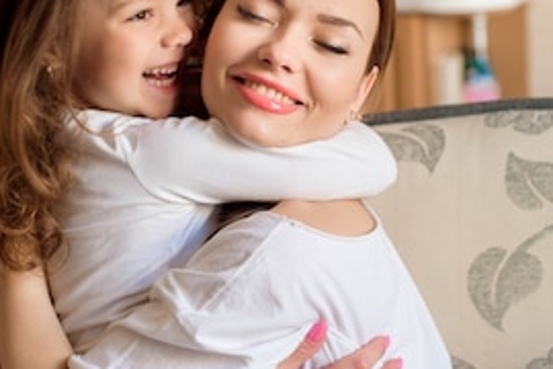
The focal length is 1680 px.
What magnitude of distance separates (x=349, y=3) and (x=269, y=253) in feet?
0.84

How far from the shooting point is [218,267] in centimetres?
140

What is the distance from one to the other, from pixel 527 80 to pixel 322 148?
320cm

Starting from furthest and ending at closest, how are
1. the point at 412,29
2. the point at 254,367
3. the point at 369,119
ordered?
the point at 412,29, the point at 369,119, the point at 254,367

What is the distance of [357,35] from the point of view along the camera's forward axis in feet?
4.97

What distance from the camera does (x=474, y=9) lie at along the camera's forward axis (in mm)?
4141

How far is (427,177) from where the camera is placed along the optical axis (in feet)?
5.80

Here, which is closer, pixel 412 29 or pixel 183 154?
pixel 183 154

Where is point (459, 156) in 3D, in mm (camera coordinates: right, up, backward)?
(193, 29, -1775)

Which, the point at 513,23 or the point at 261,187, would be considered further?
the point at 513,23

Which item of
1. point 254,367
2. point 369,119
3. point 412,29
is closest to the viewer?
point 254,367

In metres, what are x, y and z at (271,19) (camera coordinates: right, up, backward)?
(0.00, 0.15, -1.50)

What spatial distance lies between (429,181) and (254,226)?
1.28 feet

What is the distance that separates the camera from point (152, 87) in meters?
1.58

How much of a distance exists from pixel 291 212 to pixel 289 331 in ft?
0.34

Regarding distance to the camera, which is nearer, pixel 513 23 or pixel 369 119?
pixel 369 119

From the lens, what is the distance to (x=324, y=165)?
148 cm

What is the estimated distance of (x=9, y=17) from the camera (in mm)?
1574

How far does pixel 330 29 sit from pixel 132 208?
238 millimetres

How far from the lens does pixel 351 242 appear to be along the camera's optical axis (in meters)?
1.46

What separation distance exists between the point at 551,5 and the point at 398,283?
3148 millimetres

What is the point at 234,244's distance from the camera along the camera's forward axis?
1415mm

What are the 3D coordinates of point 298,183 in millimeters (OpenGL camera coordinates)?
(19, 1, -1464)
